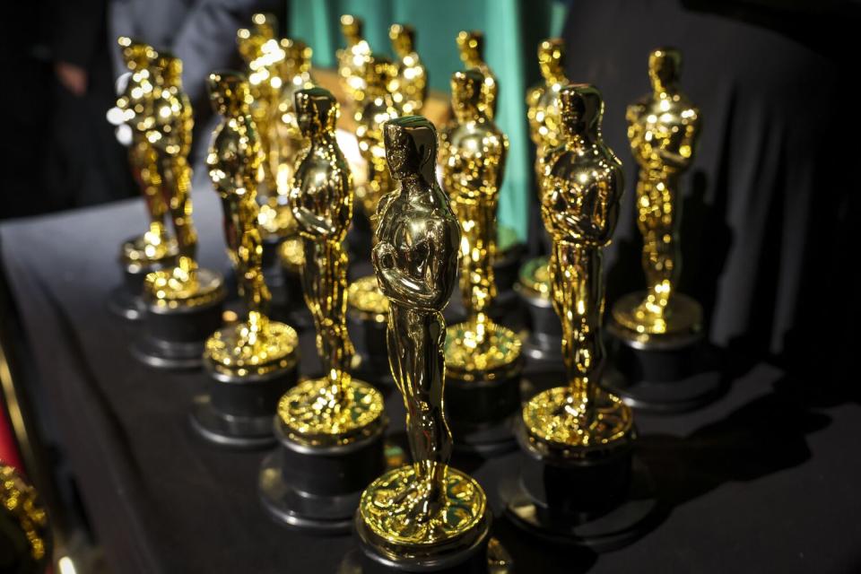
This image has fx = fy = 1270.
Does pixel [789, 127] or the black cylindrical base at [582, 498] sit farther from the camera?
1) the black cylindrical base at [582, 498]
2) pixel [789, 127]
2) pixel [789, 127]
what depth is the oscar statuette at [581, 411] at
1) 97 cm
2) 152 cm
1) 97 cm
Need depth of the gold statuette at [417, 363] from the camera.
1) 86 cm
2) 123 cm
1) 86 cm
